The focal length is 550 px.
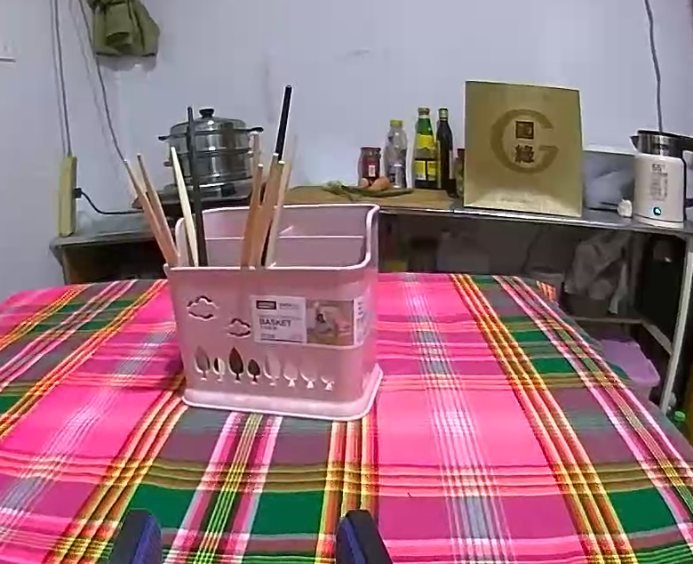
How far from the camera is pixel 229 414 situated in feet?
1.25

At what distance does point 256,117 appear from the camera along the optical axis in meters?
1.73

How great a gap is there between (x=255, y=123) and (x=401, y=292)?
1229mm

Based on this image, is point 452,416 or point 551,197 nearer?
point 452,416

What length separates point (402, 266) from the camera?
166.2 centimetres

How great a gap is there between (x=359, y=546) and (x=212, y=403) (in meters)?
0.32

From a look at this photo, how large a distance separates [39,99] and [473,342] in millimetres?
1364

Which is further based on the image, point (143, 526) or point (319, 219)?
point (319, 219)

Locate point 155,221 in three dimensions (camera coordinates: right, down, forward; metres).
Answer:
(-0.129, -0.044, 0.359)

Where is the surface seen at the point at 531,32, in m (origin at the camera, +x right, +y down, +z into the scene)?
(0.609, -0.805, 1.547)

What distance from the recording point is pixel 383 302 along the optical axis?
64.2cm

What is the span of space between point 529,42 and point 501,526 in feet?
5.43

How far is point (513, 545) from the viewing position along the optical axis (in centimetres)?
24.7

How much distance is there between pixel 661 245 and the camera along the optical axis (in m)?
1.45

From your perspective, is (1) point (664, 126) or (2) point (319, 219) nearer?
(2) point (319, 219)

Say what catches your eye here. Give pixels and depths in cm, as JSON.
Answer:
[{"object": "steel counter", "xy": [515, 215], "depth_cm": 123.6}, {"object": "gold box", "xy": [521, 146], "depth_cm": 122.9}, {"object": "pink utensil basket", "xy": [280, 326], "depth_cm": 36.9}, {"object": "plaid-covered table", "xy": [497, 504], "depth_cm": 28.0}, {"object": "white kettle", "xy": [662, 177], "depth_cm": 118.0}]

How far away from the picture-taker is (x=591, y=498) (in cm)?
28.1

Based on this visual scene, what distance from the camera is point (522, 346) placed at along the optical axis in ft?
1.65
